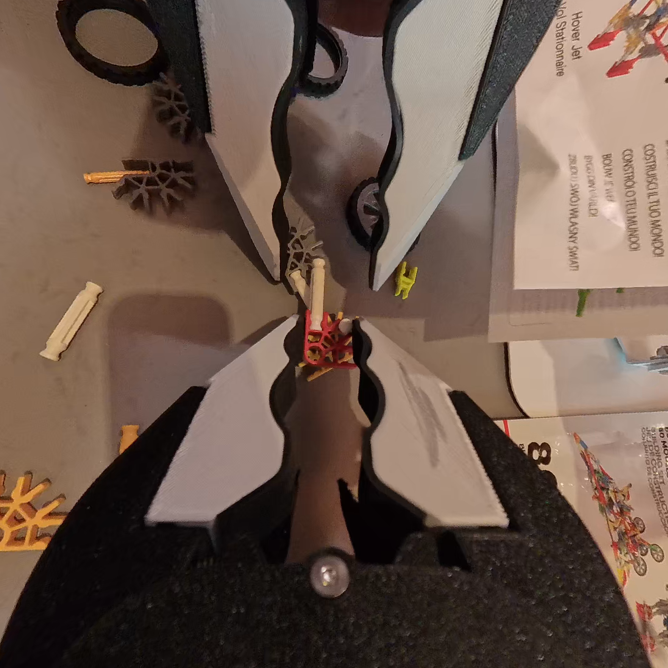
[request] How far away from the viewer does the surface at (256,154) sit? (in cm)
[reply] The depth is 11.4cm.
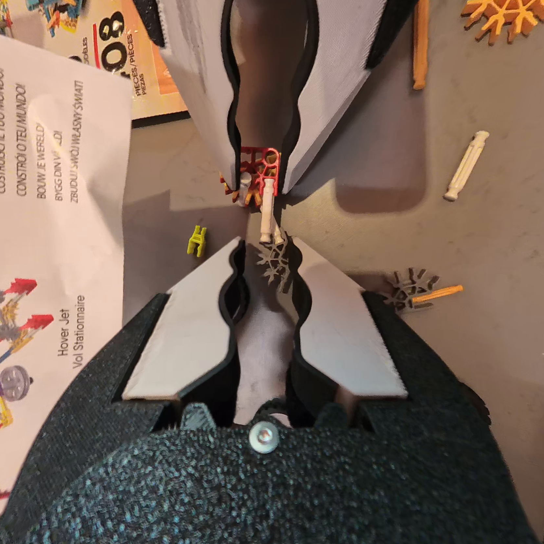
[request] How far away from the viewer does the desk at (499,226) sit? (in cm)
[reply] The depth is 13.6cm.
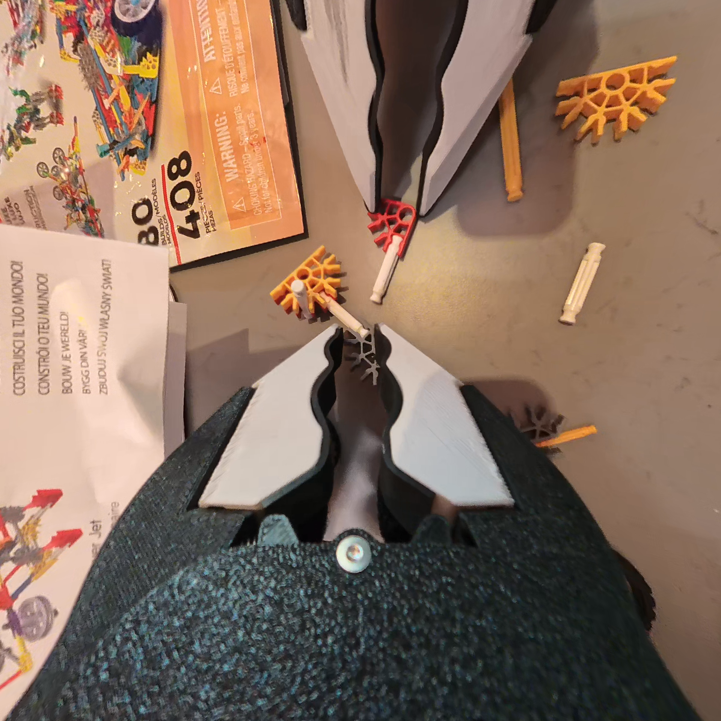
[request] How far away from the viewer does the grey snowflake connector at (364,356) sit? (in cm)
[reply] The depth is 16.0cm.
